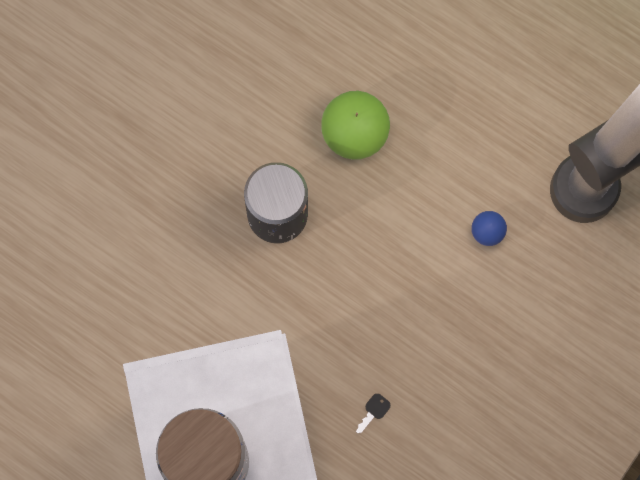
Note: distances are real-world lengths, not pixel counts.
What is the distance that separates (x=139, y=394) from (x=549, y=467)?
54.0 cm

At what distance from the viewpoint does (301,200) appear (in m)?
1.825

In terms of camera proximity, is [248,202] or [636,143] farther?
[248,202]

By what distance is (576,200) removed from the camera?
190.5 centimetres

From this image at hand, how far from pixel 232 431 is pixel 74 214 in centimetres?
56.1

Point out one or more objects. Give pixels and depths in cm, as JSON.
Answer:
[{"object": "can", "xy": [276, 202], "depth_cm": 182.4}, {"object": "key", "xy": [374, 410], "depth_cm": 188.0}]

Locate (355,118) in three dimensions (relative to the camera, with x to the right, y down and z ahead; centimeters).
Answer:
(4.2, -14.4, 188.2)

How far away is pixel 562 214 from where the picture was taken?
193.1 cm

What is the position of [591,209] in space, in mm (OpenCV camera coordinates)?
(326, -37, 1903)

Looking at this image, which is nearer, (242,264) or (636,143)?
(636,143)

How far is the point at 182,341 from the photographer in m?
1.899

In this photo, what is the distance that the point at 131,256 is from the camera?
1.921 m

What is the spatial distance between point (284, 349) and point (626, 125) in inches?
16.30

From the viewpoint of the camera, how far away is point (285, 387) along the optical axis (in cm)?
160.1

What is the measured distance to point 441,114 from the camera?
196.4 cm

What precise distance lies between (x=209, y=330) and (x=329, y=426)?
0.184 m

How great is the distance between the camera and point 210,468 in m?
1.452

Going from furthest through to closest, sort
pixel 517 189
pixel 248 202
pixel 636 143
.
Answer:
pixel 517 189
pixel 248 202
pixel 636 143
